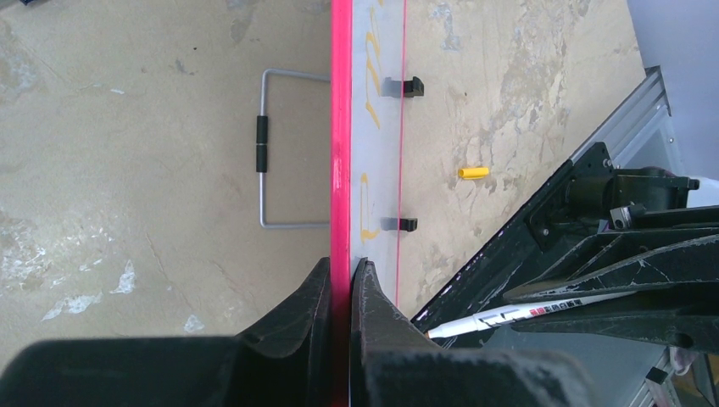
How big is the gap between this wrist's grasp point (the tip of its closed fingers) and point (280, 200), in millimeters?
230

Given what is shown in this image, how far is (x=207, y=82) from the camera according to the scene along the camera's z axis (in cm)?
32.2

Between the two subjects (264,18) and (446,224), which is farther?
(446,224)

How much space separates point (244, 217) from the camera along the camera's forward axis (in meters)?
0.350

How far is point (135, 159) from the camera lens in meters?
0.304

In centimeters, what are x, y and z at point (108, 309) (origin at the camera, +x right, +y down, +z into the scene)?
(-21.9, 8.8, 30.7)

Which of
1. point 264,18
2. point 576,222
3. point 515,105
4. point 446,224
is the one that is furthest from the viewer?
point 576,222

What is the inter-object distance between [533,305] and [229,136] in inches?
11.18

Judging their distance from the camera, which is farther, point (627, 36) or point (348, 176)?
point (627, 36)

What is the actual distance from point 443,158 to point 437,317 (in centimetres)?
20.4

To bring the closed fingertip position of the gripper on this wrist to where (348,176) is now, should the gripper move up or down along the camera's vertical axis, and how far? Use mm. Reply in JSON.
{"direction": "up", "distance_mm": 33}

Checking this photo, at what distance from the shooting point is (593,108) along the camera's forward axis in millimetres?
569

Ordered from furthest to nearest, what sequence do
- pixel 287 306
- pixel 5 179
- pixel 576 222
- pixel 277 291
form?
pixel 576 222, pixel 277 291, pixel 5 179, pixel 287 306

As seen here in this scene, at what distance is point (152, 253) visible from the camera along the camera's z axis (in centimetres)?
31.7

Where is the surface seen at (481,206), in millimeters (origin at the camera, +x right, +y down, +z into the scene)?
(154, 0, 485)

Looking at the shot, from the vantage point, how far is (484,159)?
478 millimetres

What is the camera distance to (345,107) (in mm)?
103

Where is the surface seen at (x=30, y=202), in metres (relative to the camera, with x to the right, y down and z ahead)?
(-0.257, -0.004, 0.277)

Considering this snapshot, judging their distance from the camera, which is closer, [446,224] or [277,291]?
[277,291]

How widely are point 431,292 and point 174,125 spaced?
34.3 centimetres

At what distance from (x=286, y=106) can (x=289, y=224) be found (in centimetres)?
11.7

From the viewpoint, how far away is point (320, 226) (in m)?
0.385

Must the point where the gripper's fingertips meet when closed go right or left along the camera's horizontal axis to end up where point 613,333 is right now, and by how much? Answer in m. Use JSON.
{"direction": "right", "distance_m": 0.140}

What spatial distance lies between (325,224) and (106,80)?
0.743 feet

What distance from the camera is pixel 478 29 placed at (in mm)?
450

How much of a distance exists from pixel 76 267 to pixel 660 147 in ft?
2.859

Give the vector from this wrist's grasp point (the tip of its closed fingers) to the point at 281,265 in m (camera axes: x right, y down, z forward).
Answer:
(-0.077, 0.036, 0.223)
